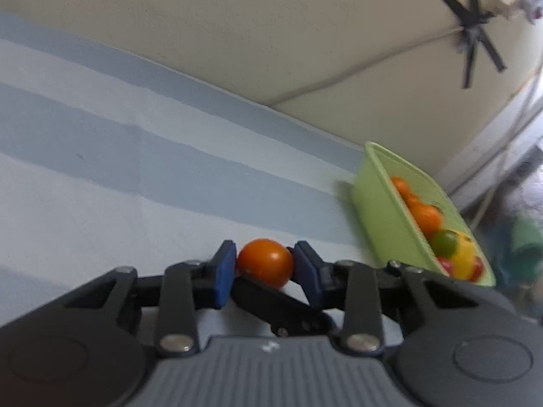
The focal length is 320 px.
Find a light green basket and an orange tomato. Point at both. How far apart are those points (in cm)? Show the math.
Light green basket: pixel (394, 235), depth ≈ 25.6 cm
Orange tomato: pixel (265, 259), depth ≈ 14.4 cm
Gap across the image ≈ 11.2 cm
Depth gap = 25.6 − 14.4 = 11.2 cm
Straight-line distance = √(gap across the image² + depth gap²) = √(11.2² + 11.2²) = 15.8 cm
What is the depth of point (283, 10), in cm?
30.1
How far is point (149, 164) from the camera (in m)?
0.185
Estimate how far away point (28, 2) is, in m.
0.207
